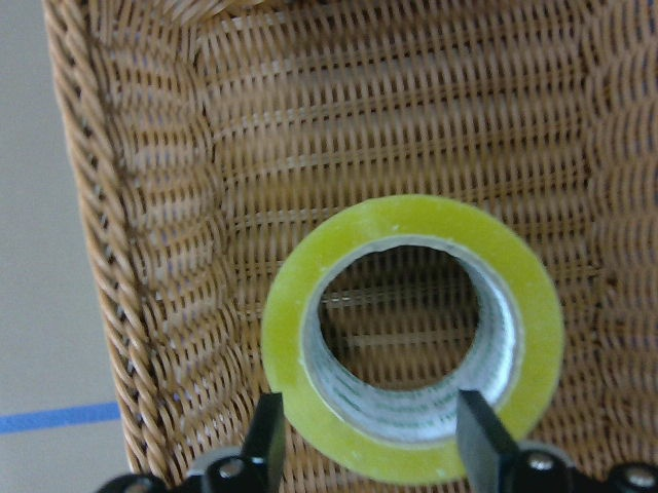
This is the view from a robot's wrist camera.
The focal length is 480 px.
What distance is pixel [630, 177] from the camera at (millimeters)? 217
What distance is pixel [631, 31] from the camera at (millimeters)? 210
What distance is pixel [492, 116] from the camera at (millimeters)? 229
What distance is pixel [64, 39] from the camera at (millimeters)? 164
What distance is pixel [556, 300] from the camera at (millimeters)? 191
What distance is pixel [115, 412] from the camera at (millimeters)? 267
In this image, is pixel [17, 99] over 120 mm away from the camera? yes
